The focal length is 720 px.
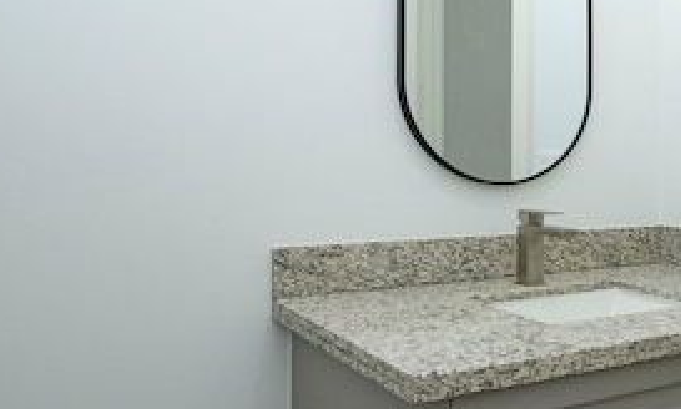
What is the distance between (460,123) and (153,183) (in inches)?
25.9

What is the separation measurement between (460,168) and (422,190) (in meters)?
0.10

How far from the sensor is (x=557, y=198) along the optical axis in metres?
1.75

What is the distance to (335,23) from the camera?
1.52m

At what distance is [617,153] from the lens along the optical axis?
1.80 m

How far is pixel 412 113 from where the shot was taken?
1.58 metres

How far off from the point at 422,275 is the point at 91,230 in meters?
0.66

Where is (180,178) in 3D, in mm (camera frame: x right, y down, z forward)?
(-283, -54, 1439)

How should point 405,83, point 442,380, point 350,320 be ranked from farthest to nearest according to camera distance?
point 405,83, point 350,320, point 442,380

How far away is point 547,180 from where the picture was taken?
174 cm

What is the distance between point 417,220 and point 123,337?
2.03ft

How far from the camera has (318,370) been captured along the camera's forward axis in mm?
1389

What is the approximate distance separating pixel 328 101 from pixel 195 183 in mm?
308

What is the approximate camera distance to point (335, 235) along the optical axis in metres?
1.55

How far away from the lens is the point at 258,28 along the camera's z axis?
147 cm

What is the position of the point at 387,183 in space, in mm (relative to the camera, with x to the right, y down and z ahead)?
(112, -49, 1590)

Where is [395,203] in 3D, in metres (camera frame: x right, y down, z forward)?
(0.13, -0.01, 1.60)

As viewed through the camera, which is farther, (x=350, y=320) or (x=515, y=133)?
(x=515, y=133)

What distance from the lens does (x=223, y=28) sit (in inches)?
57.0

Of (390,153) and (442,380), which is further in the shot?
(390,153)

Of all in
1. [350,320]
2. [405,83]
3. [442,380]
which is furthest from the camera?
[405,83]

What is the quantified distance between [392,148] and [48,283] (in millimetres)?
687

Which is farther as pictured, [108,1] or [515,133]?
[515,133]
